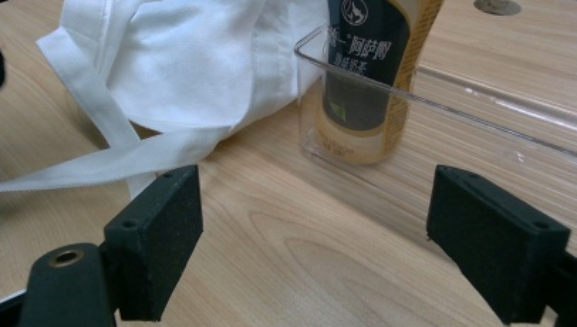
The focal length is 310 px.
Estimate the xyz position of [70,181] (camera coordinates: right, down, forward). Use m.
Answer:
(-0.128, 0.010, 0.180)

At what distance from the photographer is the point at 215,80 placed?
0.805ft

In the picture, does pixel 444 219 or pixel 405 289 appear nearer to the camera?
pixel 444 219

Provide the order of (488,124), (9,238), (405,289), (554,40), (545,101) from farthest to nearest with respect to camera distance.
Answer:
1. (554,40)
2. (545,101)
3. (9,238)
4. (405,289)
5. (488,124)

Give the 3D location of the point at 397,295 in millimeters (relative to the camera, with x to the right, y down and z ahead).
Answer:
(55, 67, 157)

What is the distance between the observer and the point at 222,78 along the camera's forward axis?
0.245 m

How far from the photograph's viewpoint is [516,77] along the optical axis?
26.9cm

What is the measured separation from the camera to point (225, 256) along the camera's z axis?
6.83 inches

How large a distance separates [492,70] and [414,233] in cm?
19.5

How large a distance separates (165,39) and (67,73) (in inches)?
3.20

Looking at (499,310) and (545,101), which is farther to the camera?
(545,101)

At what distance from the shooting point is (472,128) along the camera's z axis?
5.03 inches

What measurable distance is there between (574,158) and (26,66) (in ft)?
1.434

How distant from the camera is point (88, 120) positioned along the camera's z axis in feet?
0.834

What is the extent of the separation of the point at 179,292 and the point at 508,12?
0.432m

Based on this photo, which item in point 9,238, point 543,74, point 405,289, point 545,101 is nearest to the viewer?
point 405,289

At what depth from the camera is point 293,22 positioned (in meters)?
0.222

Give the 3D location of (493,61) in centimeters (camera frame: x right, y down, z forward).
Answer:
(19.2, -9.5, 28.6)

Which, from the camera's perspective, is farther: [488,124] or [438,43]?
[438,43]

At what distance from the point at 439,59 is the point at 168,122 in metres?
0.254

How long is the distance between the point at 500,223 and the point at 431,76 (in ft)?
0.783

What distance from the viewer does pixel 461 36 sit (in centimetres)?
31.9

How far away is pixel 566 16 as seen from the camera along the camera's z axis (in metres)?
0.337
